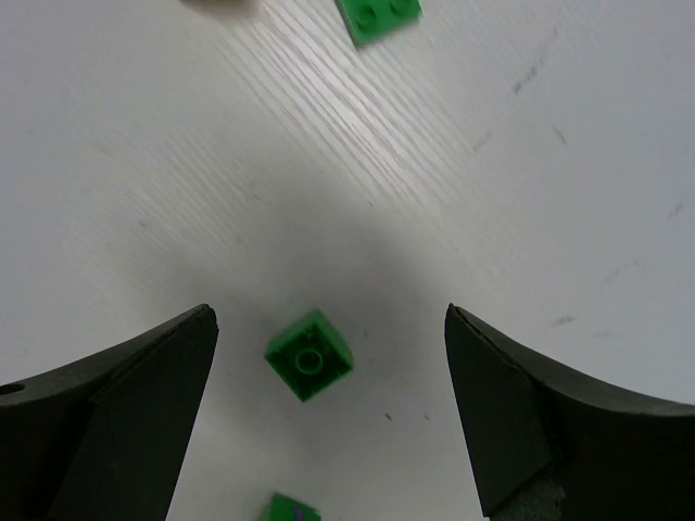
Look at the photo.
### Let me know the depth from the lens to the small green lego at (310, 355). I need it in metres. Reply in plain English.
The camera is 0.209 meters from the small green lego at (310, 355).

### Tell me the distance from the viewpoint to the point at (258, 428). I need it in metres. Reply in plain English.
The point at (258, 428) sits about 0.240 meters away.

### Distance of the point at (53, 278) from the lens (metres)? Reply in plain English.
The depth is 0.218 meters.

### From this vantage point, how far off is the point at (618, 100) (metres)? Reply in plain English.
Maybe 0.205 meters.

